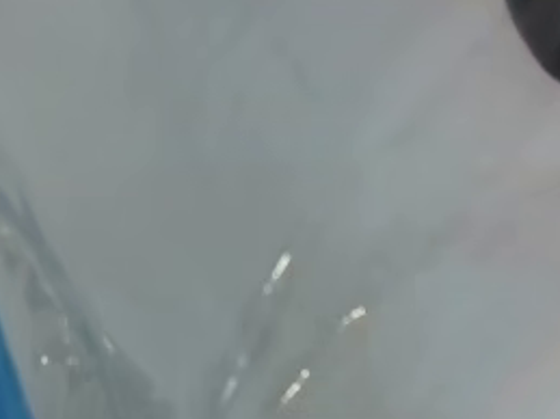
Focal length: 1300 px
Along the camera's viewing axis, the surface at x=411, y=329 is 0.289 m out.
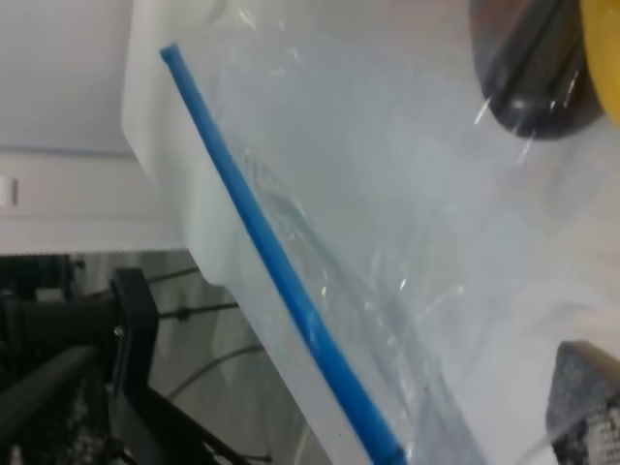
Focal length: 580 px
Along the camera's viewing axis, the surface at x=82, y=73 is 0.851 m out.
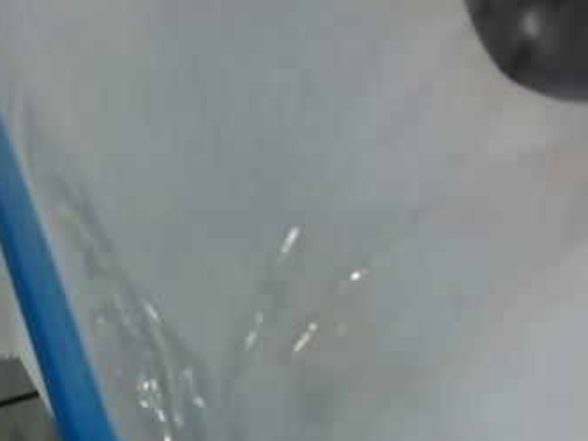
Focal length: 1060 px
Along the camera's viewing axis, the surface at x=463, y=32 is 0.289 m out.
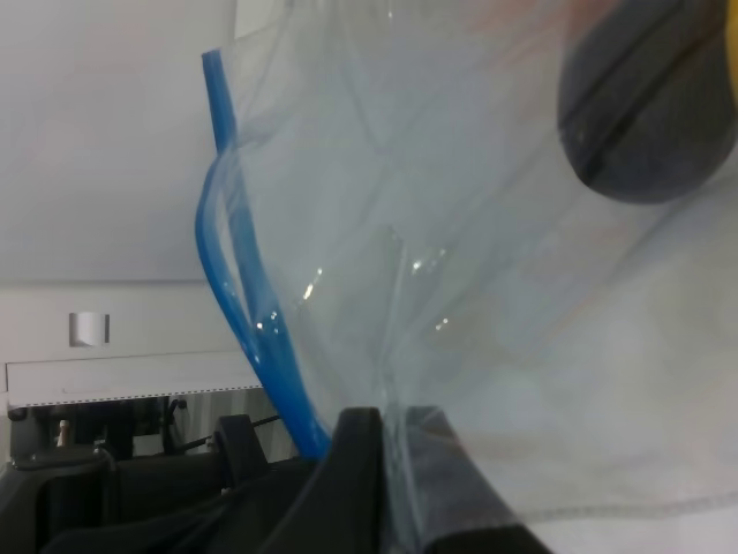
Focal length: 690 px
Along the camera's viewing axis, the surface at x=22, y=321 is 1.449 m out.
